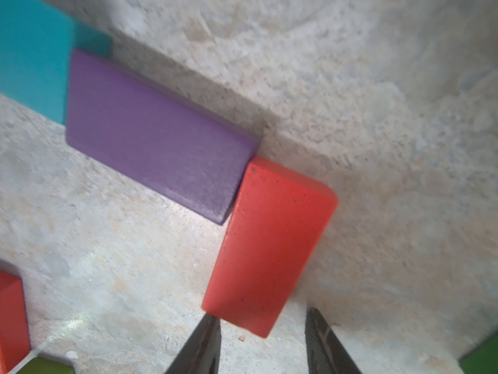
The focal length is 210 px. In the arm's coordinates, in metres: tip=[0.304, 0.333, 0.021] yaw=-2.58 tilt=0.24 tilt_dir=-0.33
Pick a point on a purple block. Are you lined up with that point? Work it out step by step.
Purple block: pixel (150, 134)
Spot straight below the gripper: (263, 316)
Gap right in the image ~ -0.034 m
Gap up in the image ~ 0.073 m
Image right, in the arm's axes = (cos(yaw), sin(yaw)) = (cos(-2.58), sin(-2.58)) = (-0.846, -0.533)
Image up, in the arm's axes = (-sin(yaw), cos(yaw)) = (0.533, -0.846)
Move = gap right * image right + gap up * image up = -0.034 * (-0.846, -0.533) + 0.073 * (0.533, -0.846) = (0.068, -0.044) m
Target = tip + move = (0.304, 0.333) + (0.068, -0.044) = (0.372, 0.289) m
Distance to move = sqrt(0.068**2 + (-0.044)**2) = 0.081 m
Lined up (within 0.02 m)? 0.081 >= 0.02, so no
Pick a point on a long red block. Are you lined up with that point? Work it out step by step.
Long red block: pixel (285, 205)
Spot straight below the gripper: (263, 316)
Gap right in the image ~ 0.009 m
Gap up in the image ~ 0.054 m
Image right, in the arm's axes = (cos(yaw), sin(yaw)) = (cos(-2.58), sin(-2.58)) = (-0.846, -0.533)
Image up, in the arm's axes = (-sin(yaw), cos(yaw)) = (0.533, -0.846)
Move = gap right * image right + gap up * image up = 0.009 * (-0.846, -0.533) + 0.054 * (0.533, -0.846) = (0.021, -0.050) m
Target = tip + move = (0.304, 0.333) + (0.021, -0.050) = (0.325, 0.283) m
Distance to move = sqrt(0.021**2 + (-0.050)**2) = 0.054 m
Lined up (within 0.02 m)? 0.054 >= 0.02, so no
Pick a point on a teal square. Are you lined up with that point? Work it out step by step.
Teal square: pixel (32, 35)
Spot straight below the gripper: (263, 316)
Gap right in the image ~ -0.068 m
Gap up in the image ~ 0.101 m
Image right, in the arm's axes = (cos(yaw), sin(yaw)) = (cos(-2.58), sin(-2.58)) = (-0.846, -0.533)
Image up, in the arm's axes = (-sin(yaw), cos(yaw)) = (0.533, -0.846)
Move = gap right * image right + gap up * image up = -0.068 * (-0.846, -0.533) + 0.101 * (0.533, -0.846) = (0.111, -0.049) m
Target = tip + move = (0.304, 0.333) + (0.111, -0.049) = (0.415, 0.284) m
Distance to move = sqrt(0.111**2 + (-0.049)**2) = 0.121 m
Lined up (within 0.02 m)? 0.121 >= 0.02, so no
